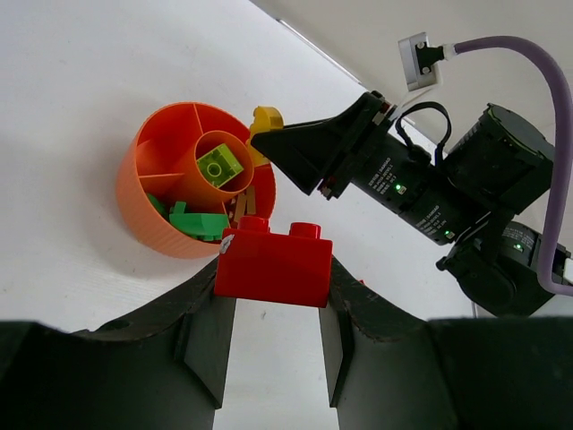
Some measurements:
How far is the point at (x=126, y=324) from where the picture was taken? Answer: 7.2 cm.
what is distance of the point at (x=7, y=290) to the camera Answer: The depth is 29.0 cm.
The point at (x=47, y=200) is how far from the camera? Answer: Looks like 32.6 cm.
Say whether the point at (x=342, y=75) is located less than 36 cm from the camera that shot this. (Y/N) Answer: N
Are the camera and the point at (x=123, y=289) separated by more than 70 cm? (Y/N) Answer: N
